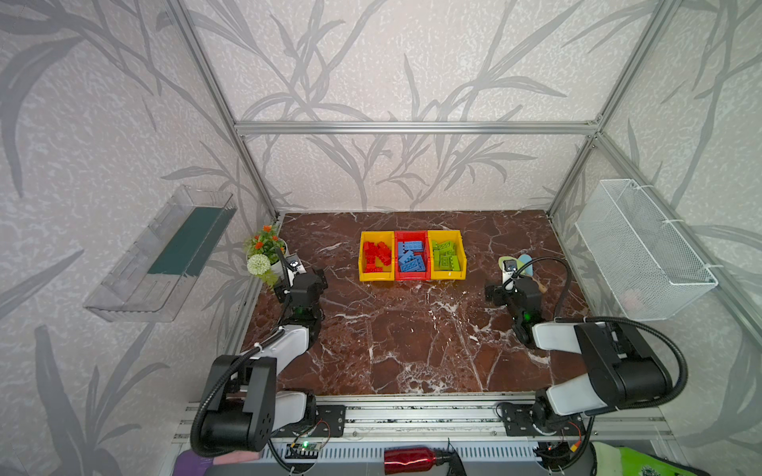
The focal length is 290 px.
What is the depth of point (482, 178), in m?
1.151
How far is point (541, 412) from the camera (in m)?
0.662
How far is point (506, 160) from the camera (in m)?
1.090
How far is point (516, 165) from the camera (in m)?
1.106
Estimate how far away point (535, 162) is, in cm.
109.4
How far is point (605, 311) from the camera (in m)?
0.966
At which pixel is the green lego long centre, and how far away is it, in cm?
(442, 261), 104.4 cm
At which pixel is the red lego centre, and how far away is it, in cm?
(372, 251), 104.0 cm
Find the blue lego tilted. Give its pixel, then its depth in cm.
(410, 262), 103.6 cm
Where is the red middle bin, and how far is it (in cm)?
(401, 237), 111.2 cm
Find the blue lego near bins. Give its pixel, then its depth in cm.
(408, 245), 107.9 cm
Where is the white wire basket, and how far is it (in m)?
(657, 274), 0.626 m
